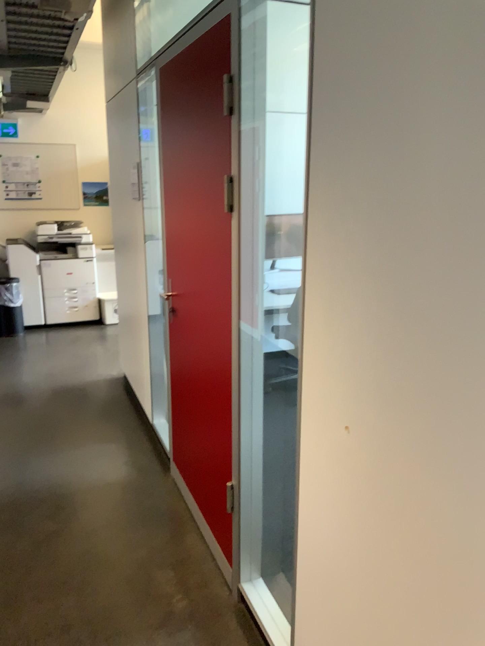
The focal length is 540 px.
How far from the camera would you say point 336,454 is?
51.6 inches

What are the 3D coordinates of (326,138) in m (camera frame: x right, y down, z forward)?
(0.19, -0.40, 1.23)

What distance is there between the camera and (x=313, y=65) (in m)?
1.25

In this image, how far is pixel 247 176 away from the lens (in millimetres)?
1734

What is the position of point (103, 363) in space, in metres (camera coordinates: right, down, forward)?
(-1.21, 0.42, 4.72)

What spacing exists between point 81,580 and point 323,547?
4.18 ft

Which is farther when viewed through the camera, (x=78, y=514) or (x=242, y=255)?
(x=78, y=514)

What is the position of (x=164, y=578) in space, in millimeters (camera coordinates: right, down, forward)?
(-318, 1080, 2223)

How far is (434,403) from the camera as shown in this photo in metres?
0.95

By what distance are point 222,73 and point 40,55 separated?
78.2 inches

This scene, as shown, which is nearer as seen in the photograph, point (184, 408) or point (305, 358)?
point (305, 358)

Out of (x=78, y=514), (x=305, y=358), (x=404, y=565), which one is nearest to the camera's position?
(x=404, y=565)

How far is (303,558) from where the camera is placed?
4.81 feet

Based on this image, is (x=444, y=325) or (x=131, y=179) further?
(x=131, y=179)

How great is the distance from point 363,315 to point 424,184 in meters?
0.31

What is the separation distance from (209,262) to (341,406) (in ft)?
3.33

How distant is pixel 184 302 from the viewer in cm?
250

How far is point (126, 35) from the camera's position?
3086 millimetres

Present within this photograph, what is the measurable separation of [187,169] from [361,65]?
1315mm

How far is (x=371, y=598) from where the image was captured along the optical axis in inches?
47.5

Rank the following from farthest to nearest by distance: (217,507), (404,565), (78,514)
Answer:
(78,514) > (217,507) > (404,565)

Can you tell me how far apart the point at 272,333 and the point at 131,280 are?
5.72ft

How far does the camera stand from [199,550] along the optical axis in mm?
2381
